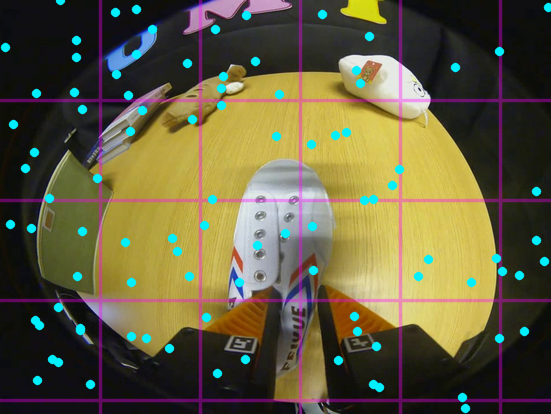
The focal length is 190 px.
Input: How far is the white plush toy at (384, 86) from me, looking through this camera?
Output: Roughly 19.9 cm from the viewpoint.
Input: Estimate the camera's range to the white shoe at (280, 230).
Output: Approximately 14.6 cm.
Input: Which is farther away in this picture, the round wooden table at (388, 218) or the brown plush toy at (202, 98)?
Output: The brown plush toy is further away.
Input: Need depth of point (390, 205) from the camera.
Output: About 18.6 cm from the camera.
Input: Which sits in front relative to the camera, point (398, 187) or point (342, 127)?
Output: Point (398, 187) is closest.
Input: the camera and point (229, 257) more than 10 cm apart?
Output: yes
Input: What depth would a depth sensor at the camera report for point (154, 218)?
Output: That's 23.8 cm.
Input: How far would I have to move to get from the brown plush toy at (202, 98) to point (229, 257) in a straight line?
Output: It's about 36.6 cm.
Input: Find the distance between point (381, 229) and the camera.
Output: It's about 17.4 cm away.
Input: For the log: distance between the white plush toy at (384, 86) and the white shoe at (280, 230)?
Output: Just about 29.4 cm.
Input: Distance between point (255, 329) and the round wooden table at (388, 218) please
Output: Estimated: 17.8 cm.
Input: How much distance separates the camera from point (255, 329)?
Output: It's 8.2 cm away.
